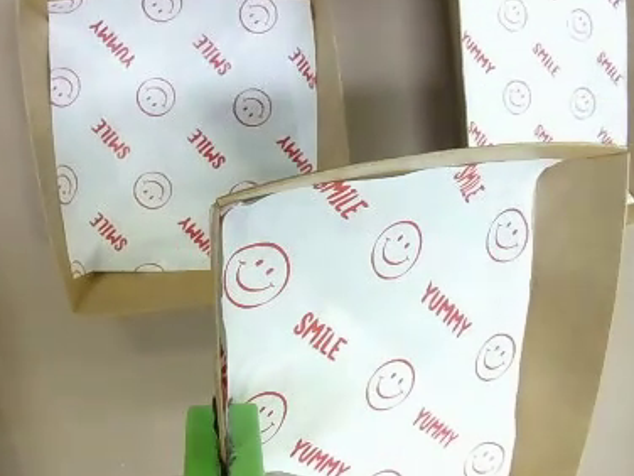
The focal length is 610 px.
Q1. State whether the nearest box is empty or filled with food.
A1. Empty, apart from its paper liner

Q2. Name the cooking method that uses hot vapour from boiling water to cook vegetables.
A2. Steaming

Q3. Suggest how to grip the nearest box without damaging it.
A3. Gently pinch one side wall

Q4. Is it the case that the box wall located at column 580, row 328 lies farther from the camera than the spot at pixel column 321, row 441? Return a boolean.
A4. true

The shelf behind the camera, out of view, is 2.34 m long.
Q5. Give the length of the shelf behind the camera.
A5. The shelf behind the camera is 2.34 m long.

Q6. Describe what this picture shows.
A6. A green gripper finger is at the edge of one of three brown cardboard boxes lined with white paper printed with red smiley faces and words.

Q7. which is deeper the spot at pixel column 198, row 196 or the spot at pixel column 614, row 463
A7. the spot at pixel column 614, row 463

